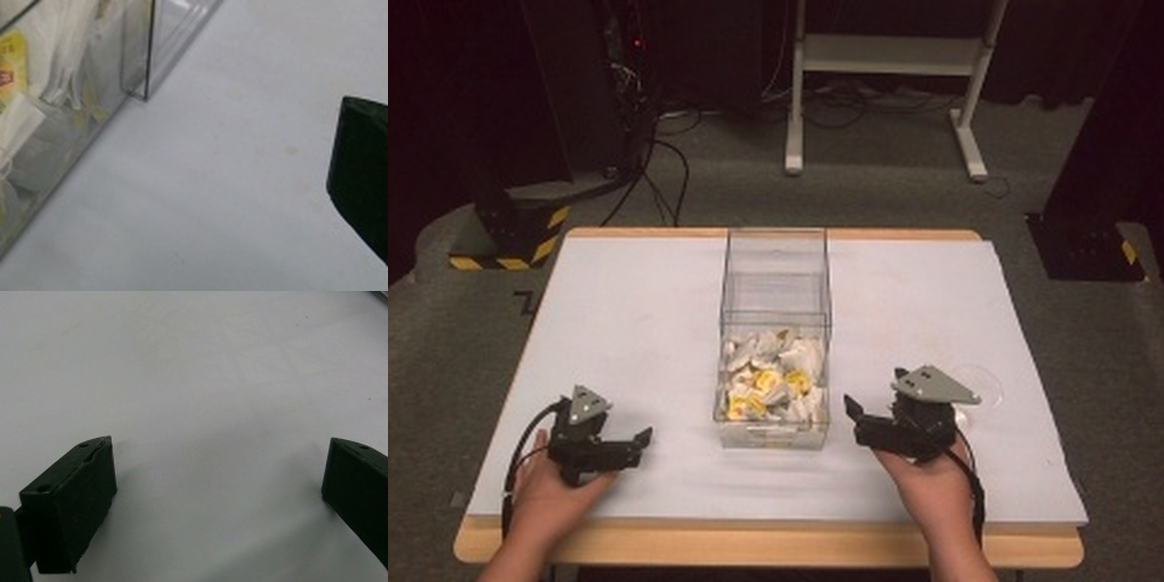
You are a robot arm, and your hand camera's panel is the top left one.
- From the camera's viewpoint, is the spot at pixel (176,120) closer in than the spot at pixel (360,285)? Answer yes or no.
= no
- From the camera, how far is the box wall seen at (102,54), in millimeters? Just the number.
= 183
- Find the depth of the spot at pixel (273,54). [millimeters] Just the number.
= 274
- the camera and the spot at pixel (7,246) more than 400 millimeters apart? Answer yes or no.
= no
- Please tell me the depth of the spot at pixel (263,205) as seen from the camera. [millimeters] Just the number.
= 212
- How far off is the spot at pixel (166,273) from whoever took this picture, in millimeters? Just the number.
= 187
- What's the z-distance of the spot at pixel (58,238) from the camera, in millimeters? Just the number.
= 188
- Estimate how far the box wall seen at (102,54) lies from the spot at pixel (166,273) in the physical scene. [millimeters] Just the number.
= 93
